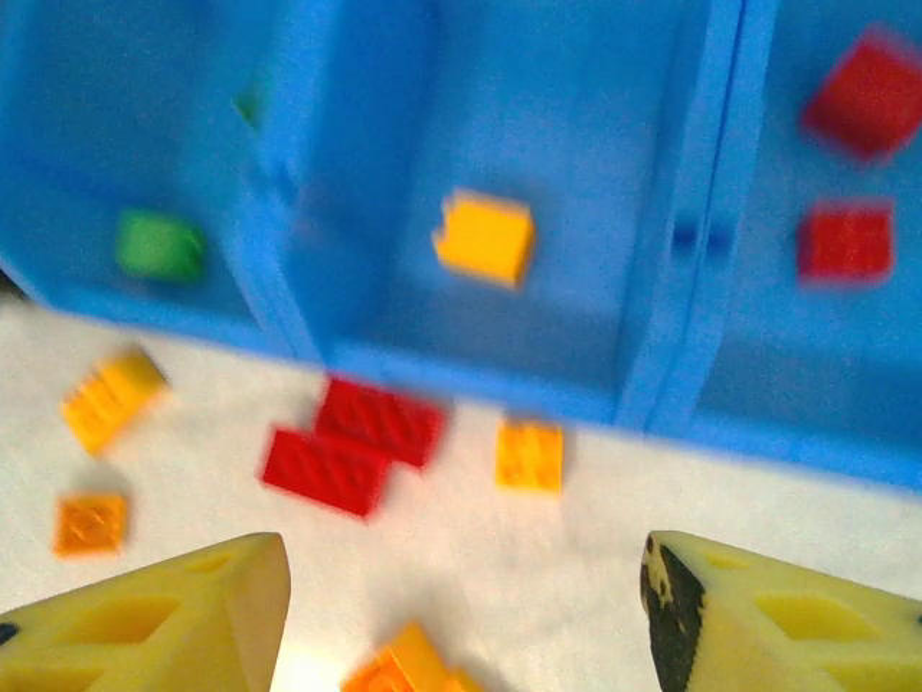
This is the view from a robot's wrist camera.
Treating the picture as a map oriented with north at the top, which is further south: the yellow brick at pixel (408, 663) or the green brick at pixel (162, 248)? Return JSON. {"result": "the yellow brick"}
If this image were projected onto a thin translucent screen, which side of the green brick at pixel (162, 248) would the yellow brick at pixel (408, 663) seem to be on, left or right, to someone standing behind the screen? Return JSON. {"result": "left"}
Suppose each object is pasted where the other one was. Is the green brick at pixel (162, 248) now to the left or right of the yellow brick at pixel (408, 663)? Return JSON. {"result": "right"}
